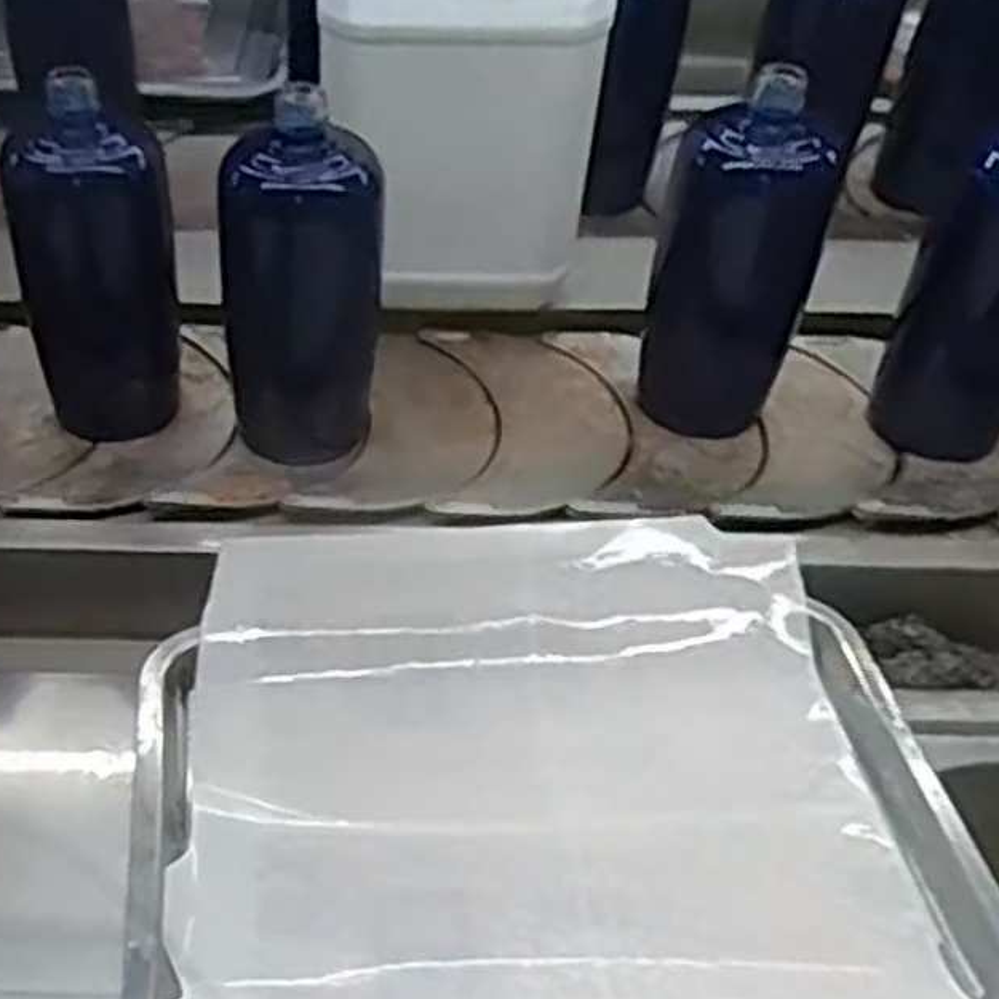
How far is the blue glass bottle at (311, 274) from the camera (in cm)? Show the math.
Endpoints: (299, 83), (299, 467)
True size: about 20.1 cm
Size in the image = 467 - 83 = 384 px
Focal length: about 1230 px
Depth = focal length * true size / size in the image = 1230 * 20.1 / 384 = 64.4 cm
